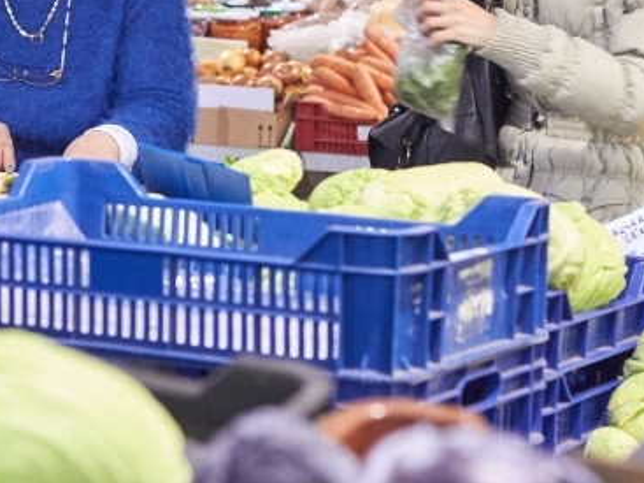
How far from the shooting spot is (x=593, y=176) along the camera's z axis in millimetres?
3638

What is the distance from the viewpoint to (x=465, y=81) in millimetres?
3599

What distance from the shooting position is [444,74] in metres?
3.39

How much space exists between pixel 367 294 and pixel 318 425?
19.4 inches

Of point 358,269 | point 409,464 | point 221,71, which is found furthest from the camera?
point 221,71

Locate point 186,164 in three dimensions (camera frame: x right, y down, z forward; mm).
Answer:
(-171, -98, 2367)

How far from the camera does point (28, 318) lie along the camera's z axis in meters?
2.03

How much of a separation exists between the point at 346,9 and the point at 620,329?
151 inches

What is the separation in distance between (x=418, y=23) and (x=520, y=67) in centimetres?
20

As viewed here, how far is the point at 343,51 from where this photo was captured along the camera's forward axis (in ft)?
19.1

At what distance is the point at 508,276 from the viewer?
2.14 meters

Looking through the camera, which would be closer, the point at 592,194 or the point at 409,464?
the point at 409,464

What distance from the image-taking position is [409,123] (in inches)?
147

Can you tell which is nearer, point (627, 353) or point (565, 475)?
point (565, 475)

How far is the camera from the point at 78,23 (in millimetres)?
3394

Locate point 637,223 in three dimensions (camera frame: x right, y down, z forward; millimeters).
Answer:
(487, -28, 2941)

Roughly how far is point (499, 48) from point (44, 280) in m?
1.54

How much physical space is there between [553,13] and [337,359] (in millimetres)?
1861

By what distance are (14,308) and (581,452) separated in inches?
34.9

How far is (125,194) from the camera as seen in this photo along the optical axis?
7.67 feet

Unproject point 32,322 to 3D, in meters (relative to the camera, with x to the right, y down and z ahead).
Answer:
(-0.31, 0.09, 2.02)

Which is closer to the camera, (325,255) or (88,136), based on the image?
(325,255)

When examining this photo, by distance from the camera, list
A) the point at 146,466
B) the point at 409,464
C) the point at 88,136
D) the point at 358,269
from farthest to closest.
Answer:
the point at 88,136, the point at 358,269, the point at 146,466, the point at 409,464
